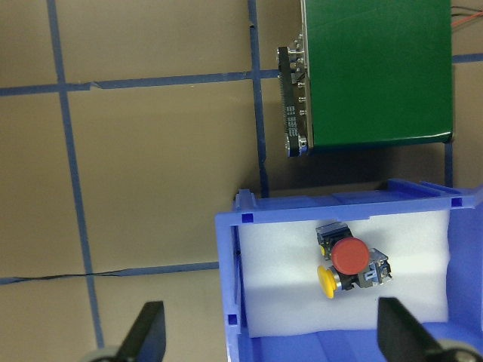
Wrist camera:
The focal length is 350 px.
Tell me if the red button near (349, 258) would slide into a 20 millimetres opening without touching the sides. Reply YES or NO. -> NO
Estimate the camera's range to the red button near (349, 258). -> 358 millimetres
